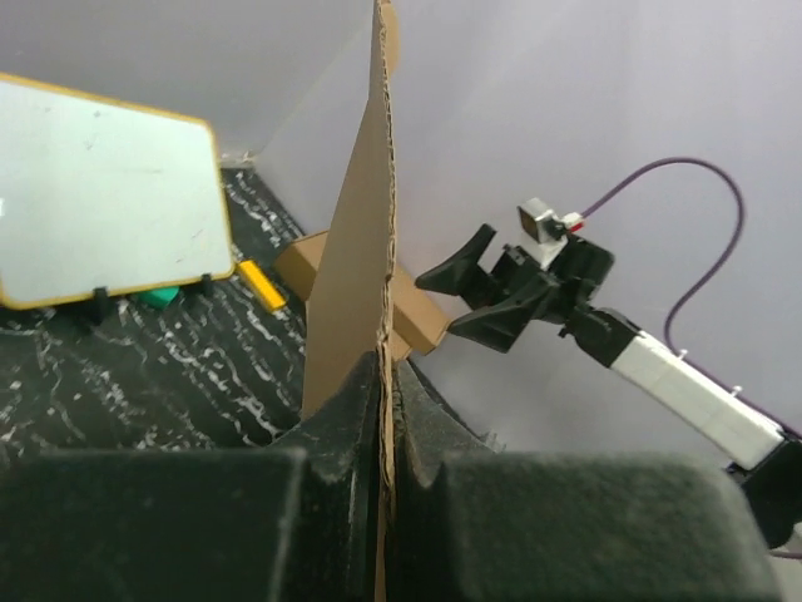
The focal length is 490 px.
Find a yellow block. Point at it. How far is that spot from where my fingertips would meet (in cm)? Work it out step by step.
Where the fingertips would meet: pixel (385, 366), depth ≈ 14.9 cm
Yellow block: pixel (257, 281), depth ≈ 73.5 cm
Ahead = object depth − fingertip depth = 73.5 − 14.9 = 58.6 cm
Right of the fingertips ≈ -19.9 cm
Down from the fingertips ≈ -5.3 cm
Total distance = √(ahead² + right² + down²) = √(58.6² + (-19.9)² + (-5.3)²) = 62.1 cm
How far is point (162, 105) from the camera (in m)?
0.720
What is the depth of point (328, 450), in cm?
7.8
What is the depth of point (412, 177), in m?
0.917
